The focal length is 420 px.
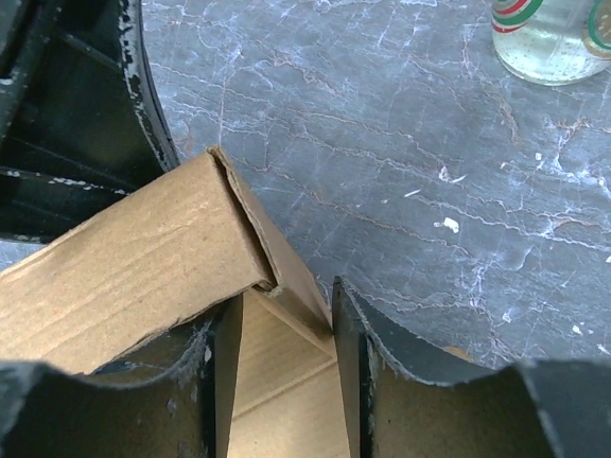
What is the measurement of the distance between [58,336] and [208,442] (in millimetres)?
49

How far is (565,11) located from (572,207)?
3.08 inches

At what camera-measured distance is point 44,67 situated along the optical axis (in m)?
0.10

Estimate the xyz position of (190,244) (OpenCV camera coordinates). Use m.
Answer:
(-0.030, 0.004, 0.105)

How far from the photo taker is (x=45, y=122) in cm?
10.7

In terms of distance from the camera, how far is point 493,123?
20.3 cm

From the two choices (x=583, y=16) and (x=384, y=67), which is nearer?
(x=583, y=16)

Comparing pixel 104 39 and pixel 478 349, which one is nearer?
pixel 104 39

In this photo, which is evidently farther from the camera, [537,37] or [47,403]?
[537,37]

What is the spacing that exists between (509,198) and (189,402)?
0.17 metres

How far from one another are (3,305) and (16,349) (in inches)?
0.61

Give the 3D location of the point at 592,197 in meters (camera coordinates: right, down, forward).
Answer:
(0.124, -0.014, 0.182)

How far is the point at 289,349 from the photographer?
7.23 inches

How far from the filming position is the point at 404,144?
0.21m

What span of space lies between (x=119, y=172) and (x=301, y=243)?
9.8cm

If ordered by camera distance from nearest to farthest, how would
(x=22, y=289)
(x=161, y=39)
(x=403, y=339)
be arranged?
(x=403, y=339) → (x=22, y=289) → (x=161, y=39)

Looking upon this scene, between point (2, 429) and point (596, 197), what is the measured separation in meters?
0.21

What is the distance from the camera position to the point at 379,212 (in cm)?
19.9

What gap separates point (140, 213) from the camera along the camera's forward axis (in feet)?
0.37

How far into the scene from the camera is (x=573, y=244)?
0.18 m

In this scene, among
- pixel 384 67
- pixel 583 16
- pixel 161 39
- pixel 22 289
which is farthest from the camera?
pixel 161 39

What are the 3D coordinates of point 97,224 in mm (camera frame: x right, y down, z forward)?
(-60, -1, 116)

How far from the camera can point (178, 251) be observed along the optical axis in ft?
0.34
